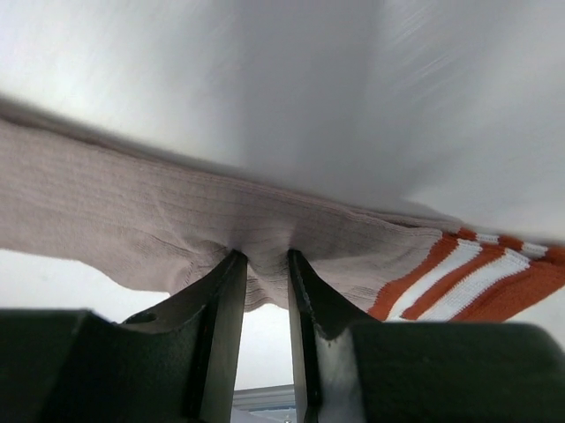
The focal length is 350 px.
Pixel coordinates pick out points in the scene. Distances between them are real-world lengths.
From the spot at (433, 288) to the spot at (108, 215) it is 140 mm.
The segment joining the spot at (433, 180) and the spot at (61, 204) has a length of 132 mm.
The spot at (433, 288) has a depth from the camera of 154 mm.
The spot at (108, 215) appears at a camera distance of 130 mm.
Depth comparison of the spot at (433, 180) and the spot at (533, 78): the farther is the spot at (433, 180).
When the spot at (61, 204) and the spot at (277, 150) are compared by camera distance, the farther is the spot at (61, 204).
